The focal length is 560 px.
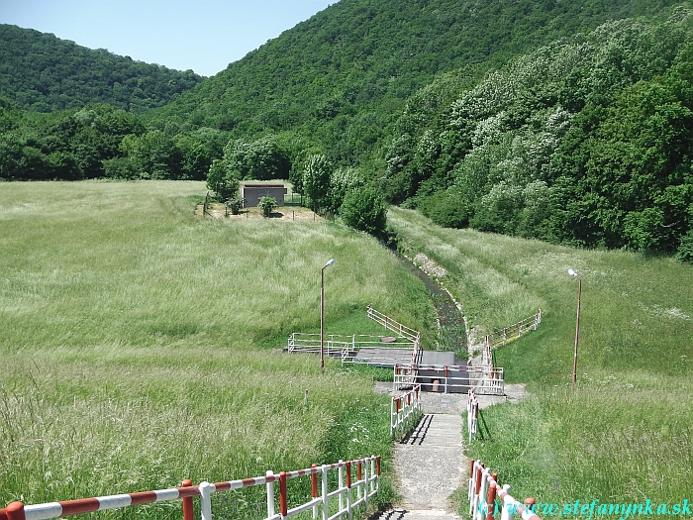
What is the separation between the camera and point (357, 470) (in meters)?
10.6

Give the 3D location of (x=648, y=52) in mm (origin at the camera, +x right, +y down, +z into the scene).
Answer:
(31267, -21391, 57531)

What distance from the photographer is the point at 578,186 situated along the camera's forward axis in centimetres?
5184

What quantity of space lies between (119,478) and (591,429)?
35.1ft

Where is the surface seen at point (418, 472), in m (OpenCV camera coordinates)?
(1.77, 5.24, 13.71)

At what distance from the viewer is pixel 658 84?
4494cm

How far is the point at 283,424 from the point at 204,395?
391 cm

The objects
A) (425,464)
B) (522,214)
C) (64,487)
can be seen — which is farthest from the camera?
(522,214)

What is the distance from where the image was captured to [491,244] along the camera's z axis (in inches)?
2176

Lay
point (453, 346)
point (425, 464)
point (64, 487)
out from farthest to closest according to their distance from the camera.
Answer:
1. point (453, 346)
2. point (425, 464)
3. point (64, 487)

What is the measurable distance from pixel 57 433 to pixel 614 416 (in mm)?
13157

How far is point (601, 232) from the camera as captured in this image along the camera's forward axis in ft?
171

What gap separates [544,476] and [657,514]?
3557 millimetres

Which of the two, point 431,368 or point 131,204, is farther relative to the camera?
point 131,204

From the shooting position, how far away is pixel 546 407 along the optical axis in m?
17.1

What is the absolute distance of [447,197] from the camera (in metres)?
74.9

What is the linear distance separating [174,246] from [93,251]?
6642 mm

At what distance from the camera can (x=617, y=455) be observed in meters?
10.7

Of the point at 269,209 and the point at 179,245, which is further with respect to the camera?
the point at 269,209

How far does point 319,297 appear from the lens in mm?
39719

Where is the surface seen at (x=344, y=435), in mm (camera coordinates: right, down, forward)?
(-65, 4630, 14703)

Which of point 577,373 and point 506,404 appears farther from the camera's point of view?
point 577,373

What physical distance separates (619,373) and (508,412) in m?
9.06
